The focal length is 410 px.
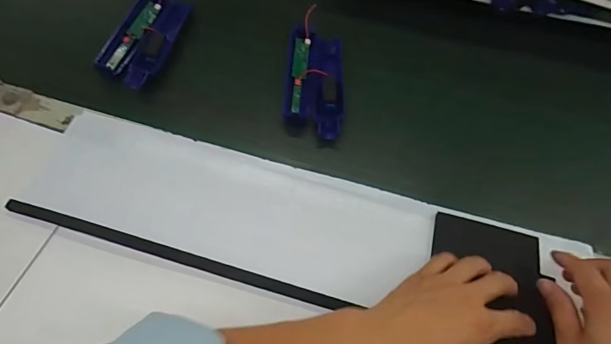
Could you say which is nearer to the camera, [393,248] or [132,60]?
[393,248]

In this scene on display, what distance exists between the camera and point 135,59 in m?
0.55

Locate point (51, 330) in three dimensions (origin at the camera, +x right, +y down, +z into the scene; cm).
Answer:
(-24.9, 15.5, 39.8)

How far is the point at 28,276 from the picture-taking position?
0.40 m

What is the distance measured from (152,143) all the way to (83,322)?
204 millimetres

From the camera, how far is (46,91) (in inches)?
28.64

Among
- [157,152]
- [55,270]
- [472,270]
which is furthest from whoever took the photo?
[157,152]

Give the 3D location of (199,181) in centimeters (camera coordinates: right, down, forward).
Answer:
(-12.2, 1.0, 46.6)

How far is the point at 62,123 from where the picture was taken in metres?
0.50

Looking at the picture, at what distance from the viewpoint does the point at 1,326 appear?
0.38 m

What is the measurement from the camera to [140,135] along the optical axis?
19.11 inches

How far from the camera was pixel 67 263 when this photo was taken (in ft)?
1.37

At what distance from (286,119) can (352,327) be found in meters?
0.29

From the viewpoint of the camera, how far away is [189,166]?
1.553ft

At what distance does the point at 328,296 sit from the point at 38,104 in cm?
42.8

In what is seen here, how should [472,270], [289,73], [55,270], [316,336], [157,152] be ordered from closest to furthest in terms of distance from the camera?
[316,336] < [472,270] < [55,270] < [157,152] < [289,73]

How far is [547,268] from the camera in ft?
1.33

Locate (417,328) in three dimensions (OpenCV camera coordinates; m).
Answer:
(0.079, 0.111, 0.289)

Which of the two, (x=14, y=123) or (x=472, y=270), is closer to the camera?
(x=472, y=270)

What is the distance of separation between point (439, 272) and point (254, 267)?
0.19 meters

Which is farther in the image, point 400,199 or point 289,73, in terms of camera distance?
point 289,73

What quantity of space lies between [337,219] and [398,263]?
0.08 m

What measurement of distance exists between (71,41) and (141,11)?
0.867 feet
